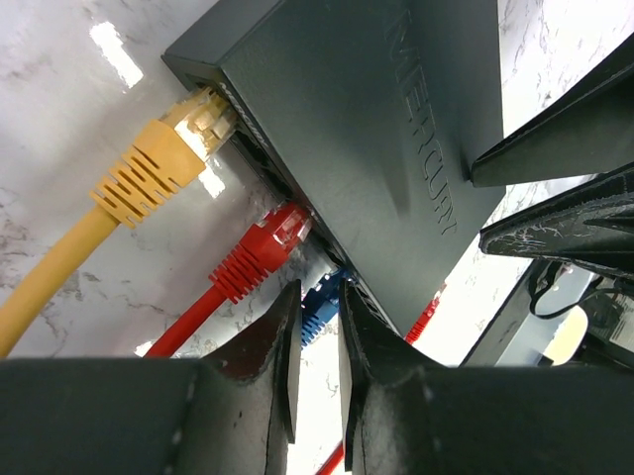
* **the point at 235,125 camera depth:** 8.7 centimetres
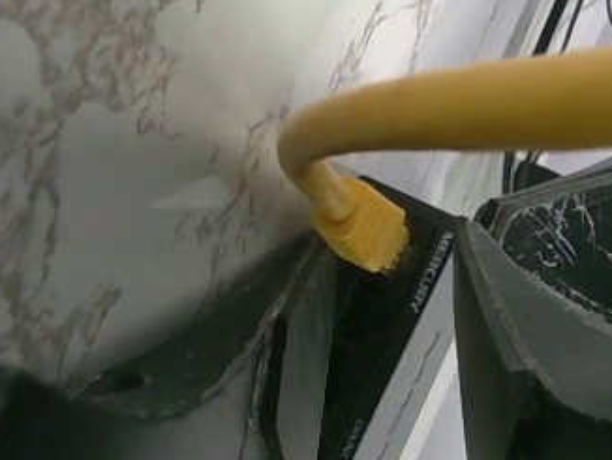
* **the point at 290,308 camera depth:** 10.2 centimetres
